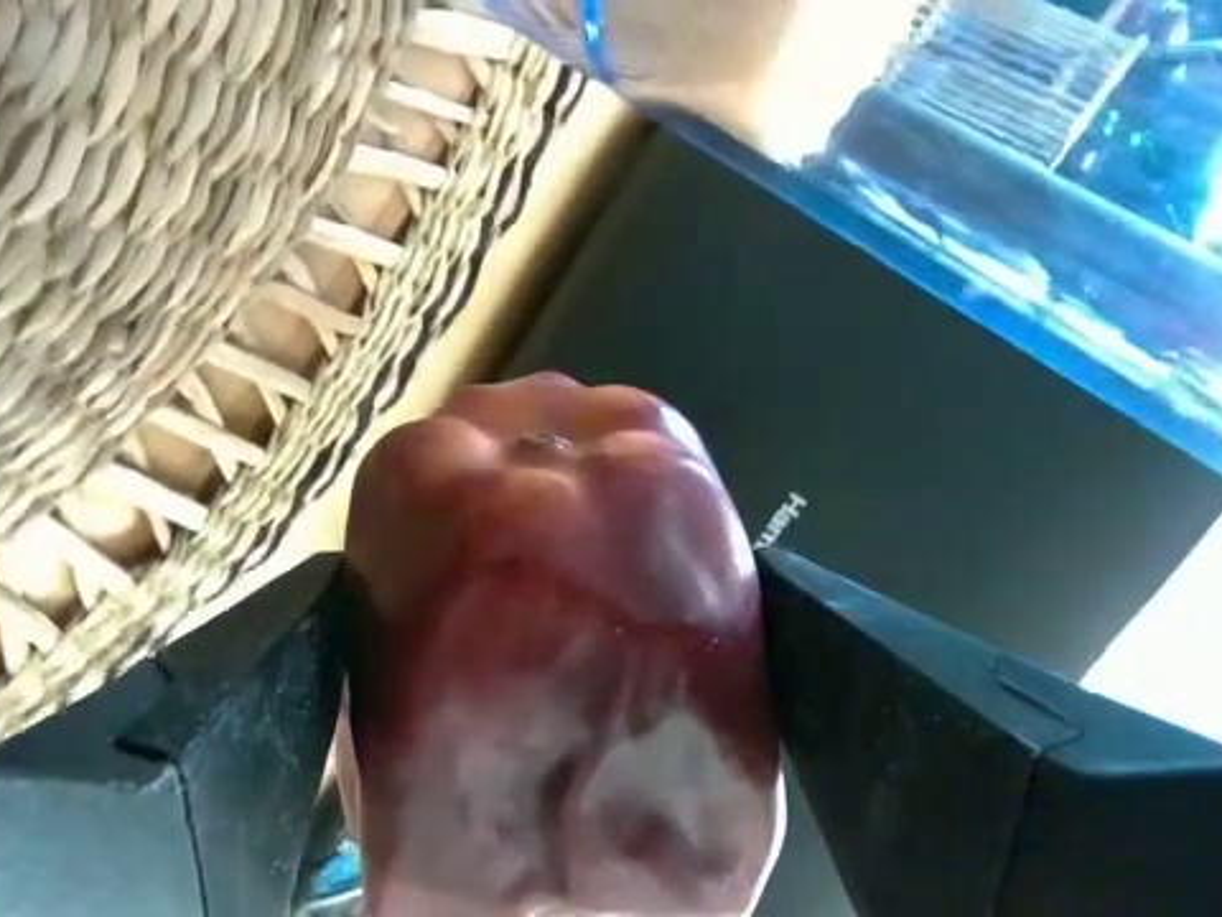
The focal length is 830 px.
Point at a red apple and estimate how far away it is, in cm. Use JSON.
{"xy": [563, 755], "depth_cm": 8.6}
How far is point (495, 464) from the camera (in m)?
0.095
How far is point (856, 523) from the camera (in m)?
0.205
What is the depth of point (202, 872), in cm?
6.4
